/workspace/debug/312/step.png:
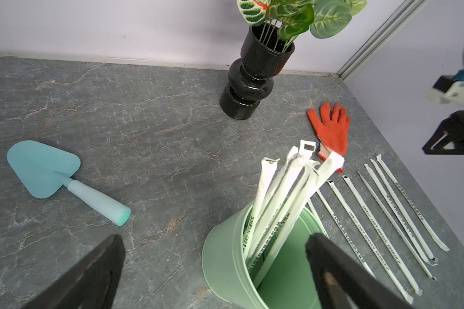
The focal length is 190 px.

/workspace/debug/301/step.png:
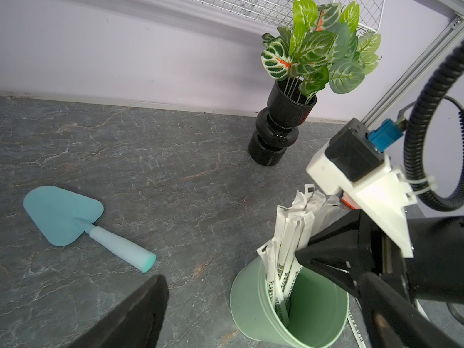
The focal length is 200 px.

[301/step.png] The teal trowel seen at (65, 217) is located 35 cm from the end effector's fingertips.
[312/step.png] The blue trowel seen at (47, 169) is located 33 cm from the end effector's fingertips.
